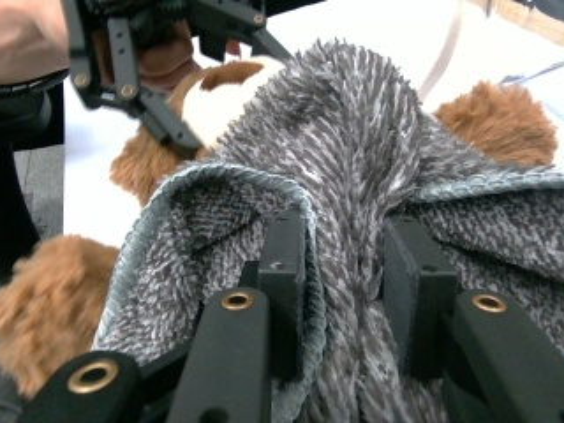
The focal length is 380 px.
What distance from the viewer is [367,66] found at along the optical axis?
0.124m

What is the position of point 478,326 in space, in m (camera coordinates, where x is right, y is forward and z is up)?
(0.032, 0.061, -0.019)

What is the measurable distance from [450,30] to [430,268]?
0.241m

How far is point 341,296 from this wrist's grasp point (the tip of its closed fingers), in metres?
0.029

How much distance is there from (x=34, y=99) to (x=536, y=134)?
1.420 ft

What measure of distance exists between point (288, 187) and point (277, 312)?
4.1 cm

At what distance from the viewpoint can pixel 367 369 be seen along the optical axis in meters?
0.082

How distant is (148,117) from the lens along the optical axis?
0.196m

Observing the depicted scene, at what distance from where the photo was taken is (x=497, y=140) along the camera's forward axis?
0.510 feet

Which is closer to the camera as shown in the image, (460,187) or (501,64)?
(460,187)

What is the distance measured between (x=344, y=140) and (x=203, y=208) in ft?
0.155

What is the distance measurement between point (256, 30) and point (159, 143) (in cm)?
8.4

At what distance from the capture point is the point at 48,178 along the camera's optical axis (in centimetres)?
150.2

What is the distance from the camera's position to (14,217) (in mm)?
459

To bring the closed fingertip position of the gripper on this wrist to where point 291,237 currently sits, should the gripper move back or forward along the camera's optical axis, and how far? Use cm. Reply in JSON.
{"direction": "back", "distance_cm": 2.6}

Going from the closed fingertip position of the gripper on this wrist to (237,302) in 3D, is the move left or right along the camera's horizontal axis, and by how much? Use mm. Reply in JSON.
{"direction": "left", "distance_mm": 23}

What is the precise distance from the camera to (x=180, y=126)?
188mm

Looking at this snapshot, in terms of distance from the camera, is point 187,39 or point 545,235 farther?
point 187,39

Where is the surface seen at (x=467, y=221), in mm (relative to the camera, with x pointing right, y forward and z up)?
(50, 100, -3)

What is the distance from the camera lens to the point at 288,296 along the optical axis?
7.4cm

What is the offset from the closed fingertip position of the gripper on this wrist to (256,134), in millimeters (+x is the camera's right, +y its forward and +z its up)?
(-23, 17, 32)

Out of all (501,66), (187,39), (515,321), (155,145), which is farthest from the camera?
(501,66)

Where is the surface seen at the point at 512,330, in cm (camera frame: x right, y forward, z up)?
(3.7, 5.9, -1.9)

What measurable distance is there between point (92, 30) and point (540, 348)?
0.241 metres

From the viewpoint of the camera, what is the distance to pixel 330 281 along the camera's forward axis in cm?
8.7

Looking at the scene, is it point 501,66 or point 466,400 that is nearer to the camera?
point 466,400

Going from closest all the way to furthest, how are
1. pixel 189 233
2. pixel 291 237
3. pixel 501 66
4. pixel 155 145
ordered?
pixel 291 237
pixel 189 233
pixel 155 145
pixel 501 66
